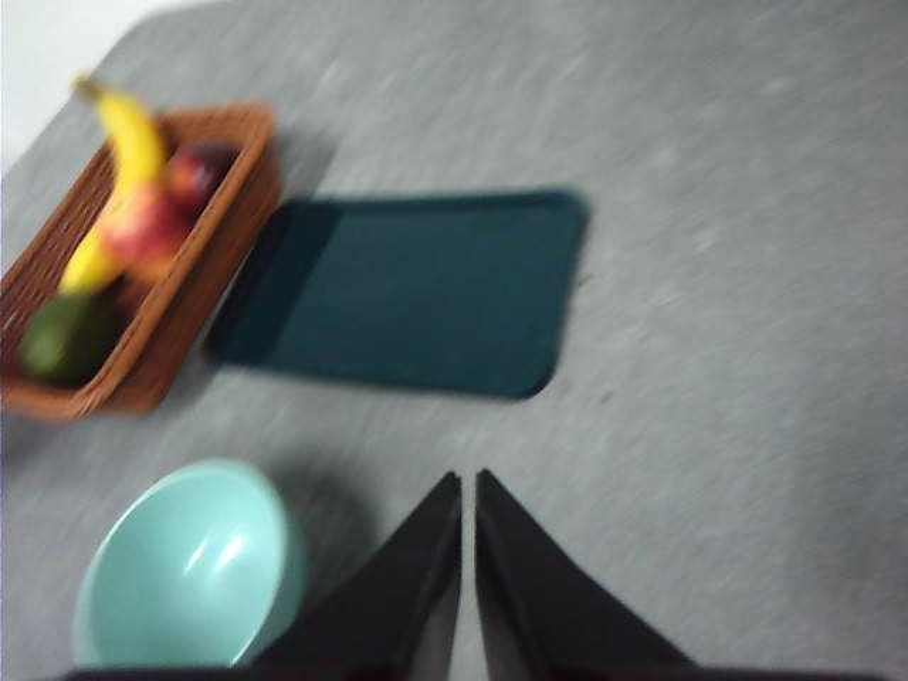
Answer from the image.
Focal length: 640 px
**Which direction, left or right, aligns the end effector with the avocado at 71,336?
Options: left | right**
left

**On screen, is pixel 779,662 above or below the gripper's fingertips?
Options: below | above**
below

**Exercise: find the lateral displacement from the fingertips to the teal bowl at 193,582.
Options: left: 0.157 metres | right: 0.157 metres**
left: 0.157 metres

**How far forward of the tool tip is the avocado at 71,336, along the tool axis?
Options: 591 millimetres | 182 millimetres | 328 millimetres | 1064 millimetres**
328 millimetres

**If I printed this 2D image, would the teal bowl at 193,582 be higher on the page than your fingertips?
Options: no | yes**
no

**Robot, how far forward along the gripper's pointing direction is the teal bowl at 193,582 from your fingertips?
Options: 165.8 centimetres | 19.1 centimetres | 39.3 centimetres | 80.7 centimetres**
19.1 centimetres

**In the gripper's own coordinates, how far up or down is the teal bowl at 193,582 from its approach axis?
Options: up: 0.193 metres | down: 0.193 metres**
down: 0.193 metres

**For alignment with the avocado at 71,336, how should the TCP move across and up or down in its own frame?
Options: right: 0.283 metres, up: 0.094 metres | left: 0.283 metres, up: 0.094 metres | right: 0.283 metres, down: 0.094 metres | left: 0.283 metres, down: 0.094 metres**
left: 0.283 metres, down: 0.094 metres

